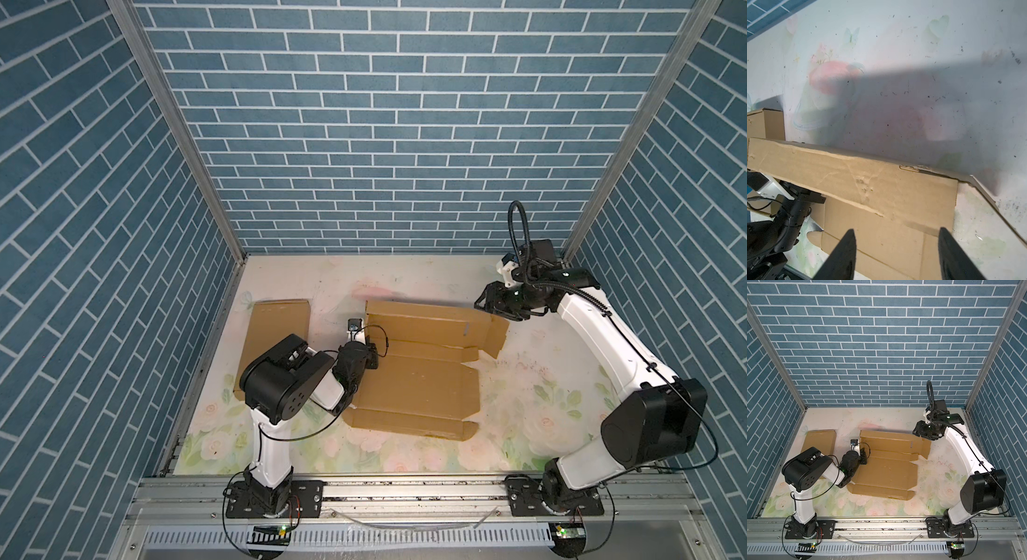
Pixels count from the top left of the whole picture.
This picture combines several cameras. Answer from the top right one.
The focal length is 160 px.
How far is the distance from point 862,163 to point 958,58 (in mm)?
230

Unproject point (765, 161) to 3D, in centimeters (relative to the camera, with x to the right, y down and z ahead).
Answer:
(-17.9, 3.1, 24.2)

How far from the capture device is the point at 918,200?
13.1 centimetres

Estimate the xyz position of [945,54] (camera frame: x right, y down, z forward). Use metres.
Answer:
(0.102, -0.136, 0.272)

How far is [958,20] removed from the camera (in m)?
0.262

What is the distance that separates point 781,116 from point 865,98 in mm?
306

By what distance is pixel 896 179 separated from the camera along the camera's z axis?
141 millimetres

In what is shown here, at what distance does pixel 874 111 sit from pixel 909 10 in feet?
0.616

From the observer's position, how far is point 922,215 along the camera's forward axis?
0.422ft

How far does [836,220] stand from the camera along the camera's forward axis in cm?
39.9

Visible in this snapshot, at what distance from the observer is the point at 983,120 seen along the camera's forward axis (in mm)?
244

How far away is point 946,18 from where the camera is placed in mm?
271

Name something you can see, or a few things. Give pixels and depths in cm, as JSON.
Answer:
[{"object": "cardboard", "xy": [861, 185], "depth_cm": 15.8}]

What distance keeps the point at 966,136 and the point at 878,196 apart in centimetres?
18.5

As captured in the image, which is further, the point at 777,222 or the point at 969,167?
the point at 777,222

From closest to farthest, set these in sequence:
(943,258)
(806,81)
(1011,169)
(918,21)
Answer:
(943,258)
(1011,169)
(918,21)
(806,81)

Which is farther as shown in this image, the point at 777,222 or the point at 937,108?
the point at 777,222

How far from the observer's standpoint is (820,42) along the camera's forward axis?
421mm
